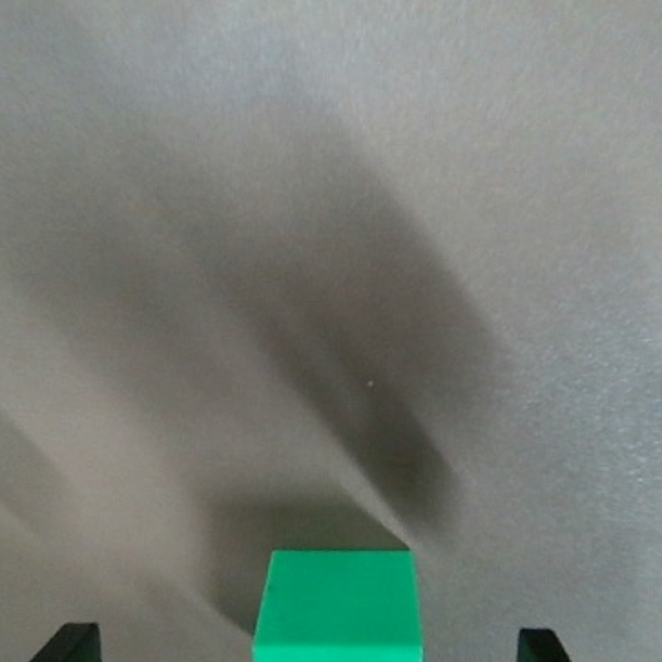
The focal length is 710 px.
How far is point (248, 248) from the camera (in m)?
0.139
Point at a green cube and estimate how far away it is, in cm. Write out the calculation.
Location: (338, 633)
Edge pixels: (254, 660), (422, 660)
Size in pixels = 422 − 254 = 168 px
Physical size ≈ 3.2 cm
Depth = focal length × physical size / size in pixels = 710 × 3.2 / 168 = 13.5 cm
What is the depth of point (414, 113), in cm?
13.1
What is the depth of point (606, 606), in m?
0.171
